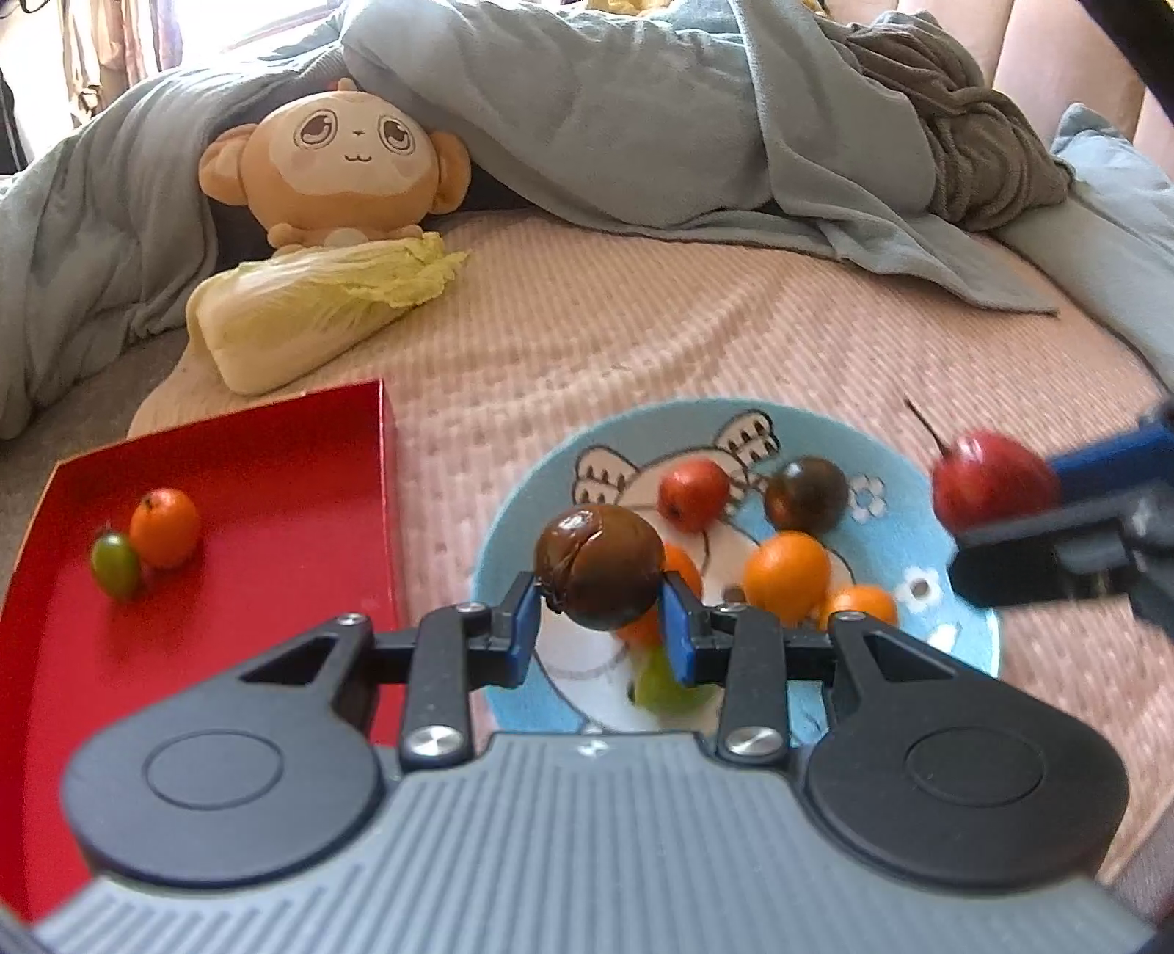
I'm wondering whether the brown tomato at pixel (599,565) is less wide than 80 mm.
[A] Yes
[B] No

A

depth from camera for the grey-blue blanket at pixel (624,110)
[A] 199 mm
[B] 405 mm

B

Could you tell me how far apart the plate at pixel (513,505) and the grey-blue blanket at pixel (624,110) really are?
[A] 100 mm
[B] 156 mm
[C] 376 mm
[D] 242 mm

C

